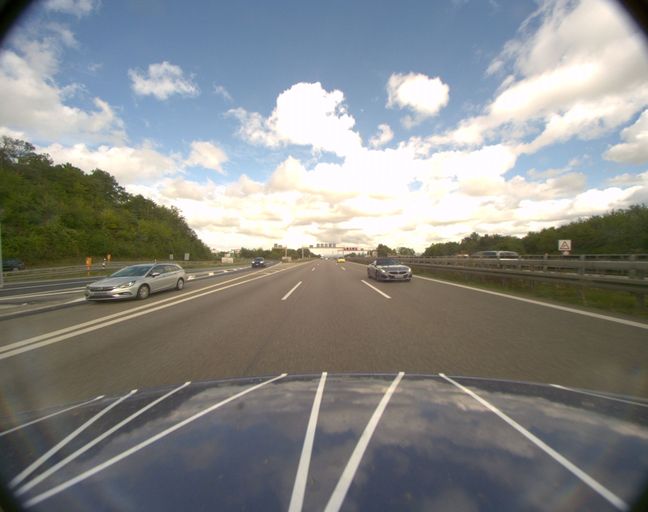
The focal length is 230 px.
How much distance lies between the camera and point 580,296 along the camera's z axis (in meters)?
6.97

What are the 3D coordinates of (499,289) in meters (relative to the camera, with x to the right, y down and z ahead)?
(7.50, 1.34, 9.81)

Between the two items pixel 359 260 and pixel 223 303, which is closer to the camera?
pixel 223 303

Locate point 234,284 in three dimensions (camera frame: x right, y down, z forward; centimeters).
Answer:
(-577, 168, 1453)

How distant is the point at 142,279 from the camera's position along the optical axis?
371 inches

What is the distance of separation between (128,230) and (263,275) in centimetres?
5369

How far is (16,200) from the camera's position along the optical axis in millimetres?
32369

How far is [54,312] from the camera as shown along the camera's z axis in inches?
318

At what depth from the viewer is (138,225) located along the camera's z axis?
64.4 meters

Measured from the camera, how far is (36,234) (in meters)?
34.1

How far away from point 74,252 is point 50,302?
4123 cm

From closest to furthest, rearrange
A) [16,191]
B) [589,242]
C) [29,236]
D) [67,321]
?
[67,321] < [29,236] < [16,191] < [589,242]

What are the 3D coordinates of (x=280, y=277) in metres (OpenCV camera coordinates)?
(-3.68, 1.57, 18.52)

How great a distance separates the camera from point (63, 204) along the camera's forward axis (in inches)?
1562

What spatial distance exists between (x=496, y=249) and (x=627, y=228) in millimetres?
29385

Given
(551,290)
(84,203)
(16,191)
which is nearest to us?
(551,290)

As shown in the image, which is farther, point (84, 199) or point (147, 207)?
point (147, 207)

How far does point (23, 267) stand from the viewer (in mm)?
21491

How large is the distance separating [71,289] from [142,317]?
41.7ft

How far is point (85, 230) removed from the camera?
4185 cm

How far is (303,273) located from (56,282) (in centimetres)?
2016

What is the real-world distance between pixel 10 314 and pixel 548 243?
4517 inches

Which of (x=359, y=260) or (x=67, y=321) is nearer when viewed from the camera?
(x=67, y=321)
